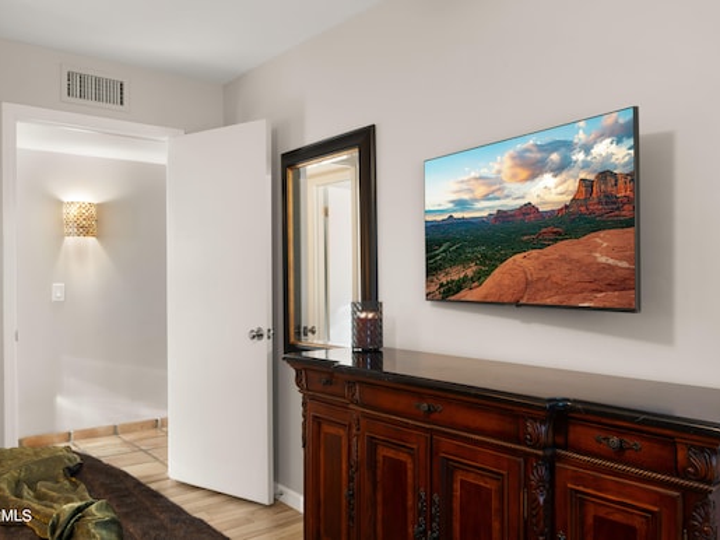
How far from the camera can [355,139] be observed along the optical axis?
3032 millimetres

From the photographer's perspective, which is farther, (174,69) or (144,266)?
(144,266)

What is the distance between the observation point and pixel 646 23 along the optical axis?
1.86m

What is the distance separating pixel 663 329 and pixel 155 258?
4.50 meters

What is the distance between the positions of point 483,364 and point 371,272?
2.89 feet

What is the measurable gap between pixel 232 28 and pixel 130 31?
55 cm

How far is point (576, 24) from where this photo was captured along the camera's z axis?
6.77 feet

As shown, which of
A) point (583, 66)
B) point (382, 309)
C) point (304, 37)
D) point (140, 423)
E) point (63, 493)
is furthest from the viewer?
point (140, 423)

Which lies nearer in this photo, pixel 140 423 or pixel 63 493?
pixel 63 493

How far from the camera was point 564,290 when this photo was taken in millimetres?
1994

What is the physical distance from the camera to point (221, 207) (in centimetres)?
366

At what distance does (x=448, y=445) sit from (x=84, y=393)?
408cm

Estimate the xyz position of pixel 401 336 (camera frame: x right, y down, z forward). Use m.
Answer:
(0.19, 0.30, 2.78)

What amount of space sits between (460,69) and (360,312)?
1.10m

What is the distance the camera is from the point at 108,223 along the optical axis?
5205mm

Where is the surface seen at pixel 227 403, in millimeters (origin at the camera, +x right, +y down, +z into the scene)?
(-768, 775, 3614)

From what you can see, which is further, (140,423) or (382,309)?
(140,423)

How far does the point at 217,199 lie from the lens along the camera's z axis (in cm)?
367

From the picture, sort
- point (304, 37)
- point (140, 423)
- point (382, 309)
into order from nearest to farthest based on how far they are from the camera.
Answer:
point (382, 309), point (304, 37), point (140, 423)

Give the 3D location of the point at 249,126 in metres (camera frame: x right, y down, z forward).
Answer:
(-0.63, -0.82, 3.56)

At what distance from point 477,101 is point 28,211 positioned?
392 cm

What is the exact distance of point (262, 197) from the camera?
11.5 ft

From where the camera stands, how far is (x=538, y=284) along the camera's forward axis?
2.08 meters
